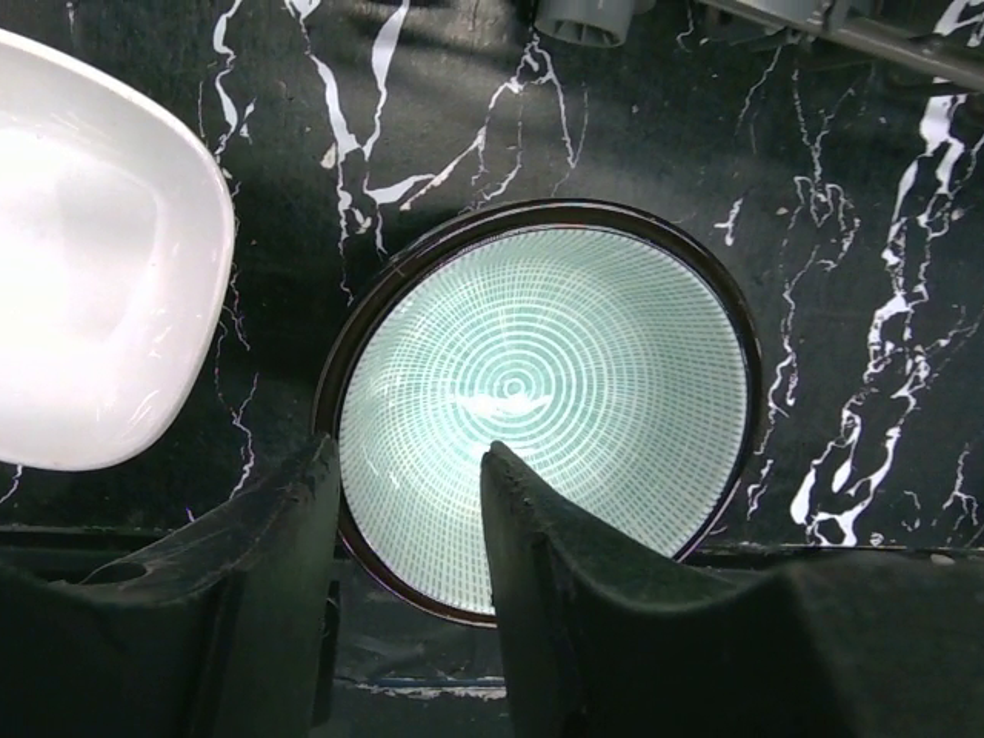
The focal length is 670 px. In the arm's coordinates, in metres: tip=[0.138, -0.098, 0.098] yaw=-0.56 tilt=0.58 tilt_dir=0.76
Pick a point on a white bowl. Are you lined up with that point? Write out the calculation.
White bowl: pixel (5, 214)
Going straight down, the gripper lands at: (390, 407)
Gap right in the picture ~ -0.107 m
Gap up in the picture ~ 0.047 m
Picture right, in the arm's axes = (cos(yaw), sin(yaw)) = (cos(-0.56), sin(-0.56)) = (0.847, -0.531)
Picture up, in the arm's axes = (-sin(yaw), cos(yaw)) = (0.531, 0.847)
Move = gap right * picture right + gap up * picture up = -0.107 * (0.847, -0.531) + 0.047 * (0.531, 0.847) = (-0.066, 0.097) m
New position = tip + move = (0.138, -0.098) + (-0.066, 0.097) = (0.072, -0.001) m
Distance to move = sqrt((-0.066)**2 + 0.097**2) = 0.117 m
Lined up (within 0.02 m)? 0.117 >= 0.02, so no
